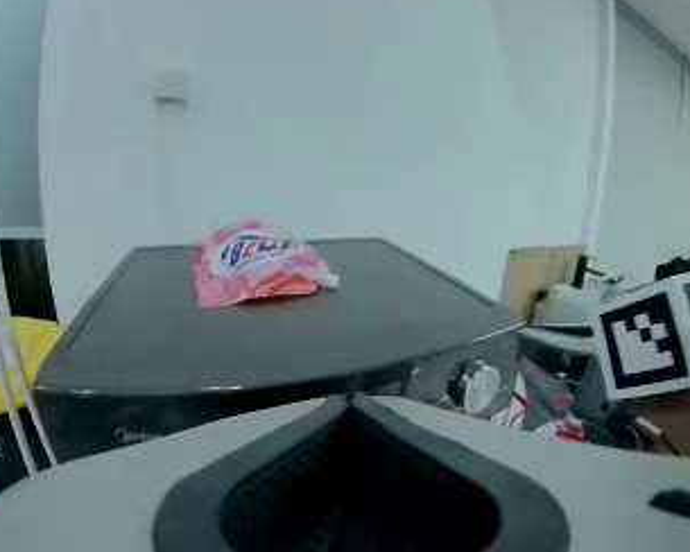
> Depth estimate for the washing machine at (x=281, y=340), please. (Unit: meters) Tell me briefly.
The camera sees the washing machine at (x=281, y=340) at a depth of 0.392 meters.
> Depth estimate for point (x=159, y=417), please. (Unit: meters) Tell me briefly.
The camera sees point (x=159, y=417) at a depth of 0.292 meters.
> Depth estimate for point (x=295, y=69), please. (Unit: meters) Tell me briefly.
The camera sees point (x=295, y=69) at a depth of 0.888 meters.
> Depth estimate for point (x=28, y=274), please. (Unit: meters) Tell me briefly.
The camera sees point (x=28, y=274) at a depth of 1.073 meters.
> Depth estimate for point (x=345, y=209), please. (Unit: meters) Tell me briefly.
The camera sees point (x=345, y=209) at a depth of 1.103 meters.
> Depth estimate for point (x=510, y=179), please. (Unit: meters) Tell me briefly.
The camera sees point (x=510, y=179) at a depth of 1.320 meters.
